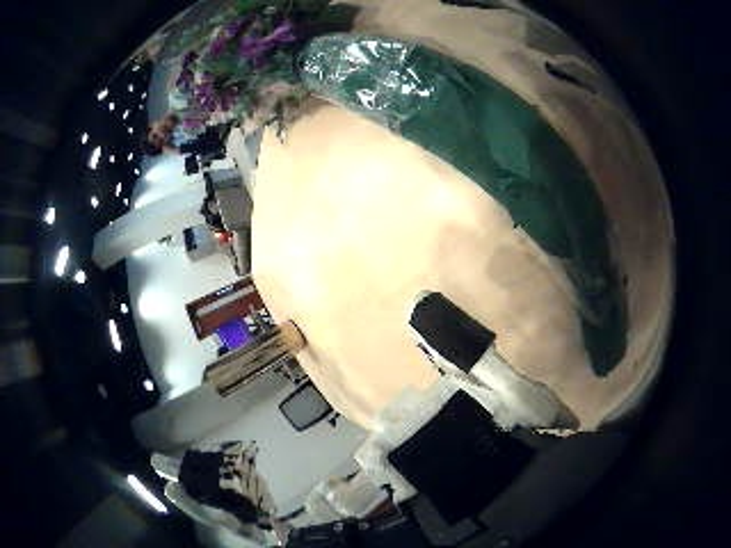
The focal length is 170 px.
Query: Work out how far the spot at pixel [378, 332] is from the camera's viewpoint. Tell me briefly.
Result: Maybe 20.6cm.
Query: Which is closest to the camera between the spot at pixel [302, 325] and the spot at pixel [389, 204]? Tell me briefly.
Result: Looks like the spot at pixel [389, 204].
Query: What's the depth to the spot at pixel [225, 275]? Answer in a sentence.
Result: Its depth is about 339.5cm.
